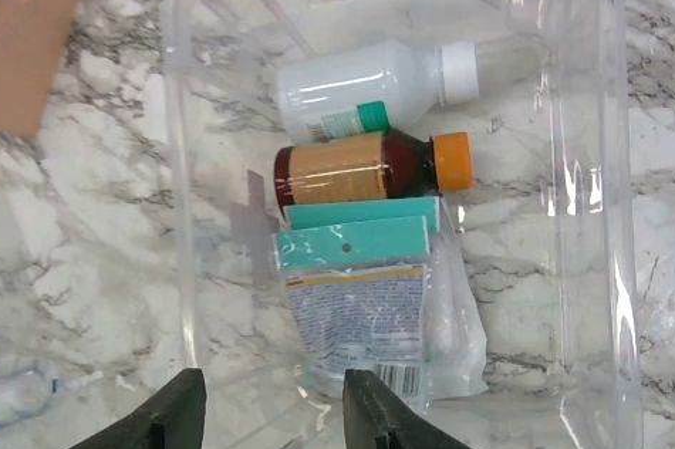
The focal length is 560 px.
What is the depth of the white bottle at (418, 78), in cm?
29.2
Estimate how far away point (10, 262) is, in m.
0.418
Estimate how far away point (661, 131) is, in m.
0.271
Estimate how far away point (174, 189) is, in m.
0.366
